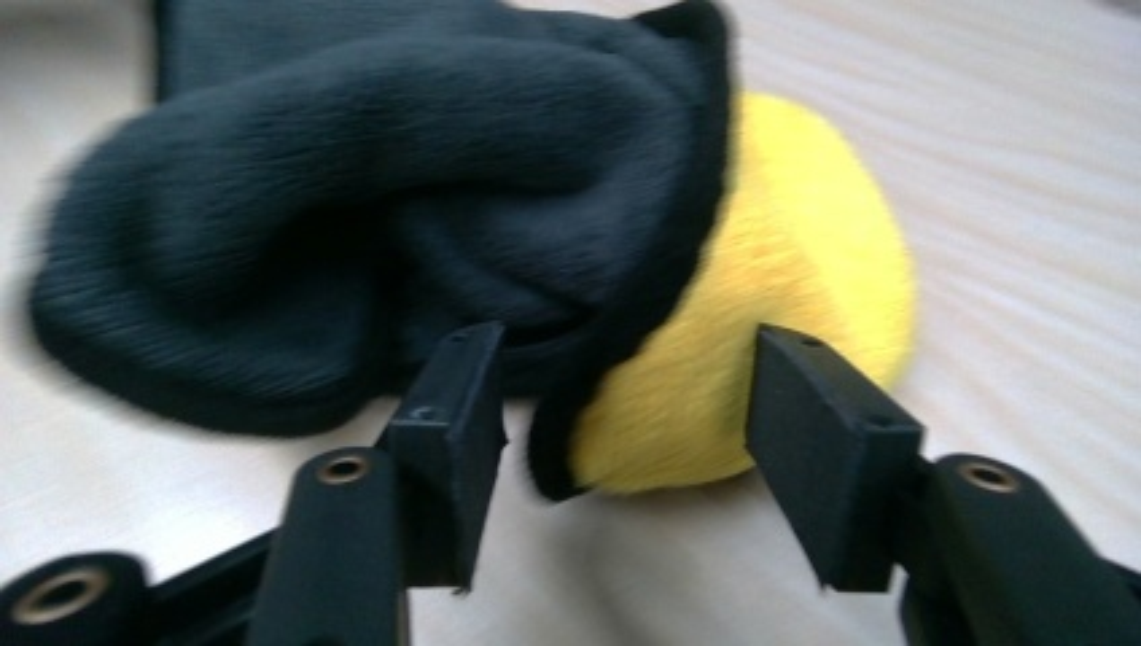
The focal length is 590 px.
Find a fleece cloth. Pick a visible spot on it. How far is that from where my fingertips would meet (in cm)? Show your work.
Where the fingertips would meet: at (615, 367), depth ≈ 11.2 cm
Fleece cloth: at (410, 168), depth ≈ 11.3 cm
Ahead = object depth - fingertip depth = 11.3 - 11.2 = 0.1 cm
Right of the fingertips ≈ -4.0 cm
Down from the fingertips ≈ -3.9 cm
Straight-line distance = √(ahead² + right² + down²) = √(0.1² + (-4.0)² + (-3.9)²) = 5.6 cm
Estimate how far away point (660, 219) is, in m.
0.094
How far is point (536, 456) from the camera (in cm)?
9.7
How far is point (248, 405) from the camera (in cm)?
11.5
